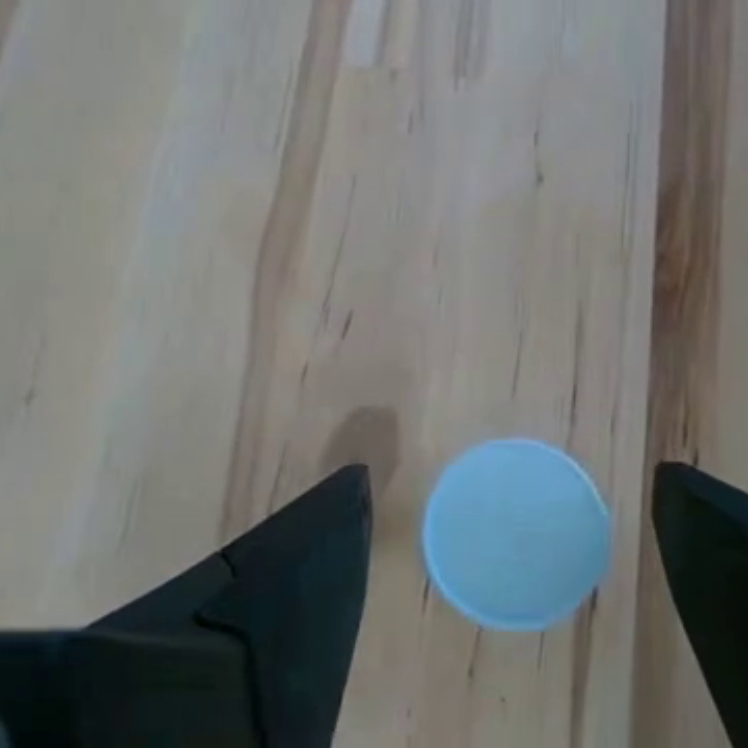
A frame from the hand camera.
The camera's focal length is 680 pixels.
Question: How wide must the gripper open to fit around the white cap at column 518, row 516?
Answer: 2.5 cm.

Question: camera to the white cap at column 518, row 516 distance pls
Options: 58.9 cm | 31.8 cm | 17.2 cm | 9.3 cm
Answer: 9.3 cm

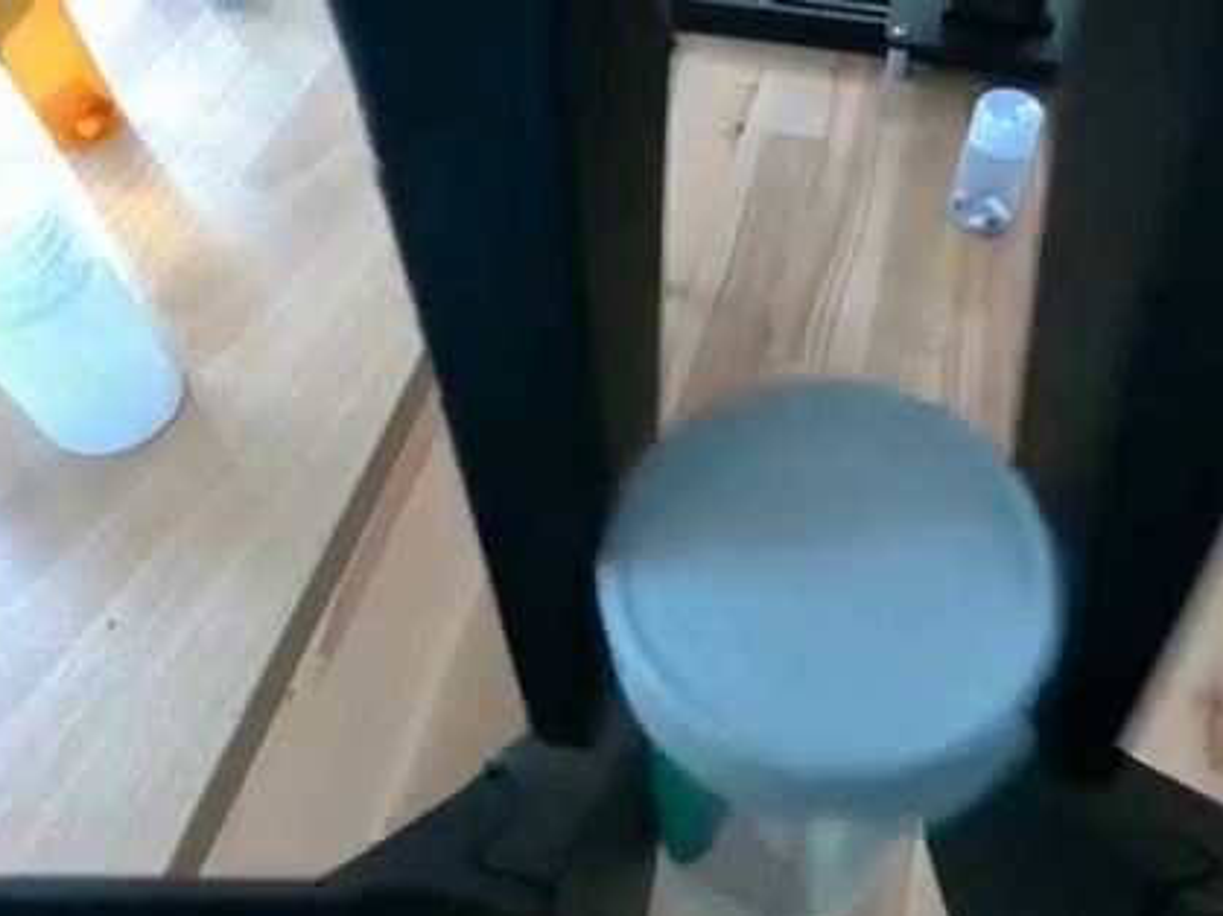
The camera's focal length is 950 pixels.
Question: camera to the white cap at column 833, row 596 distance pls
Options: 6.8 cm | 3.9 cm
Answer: 6.8 cm

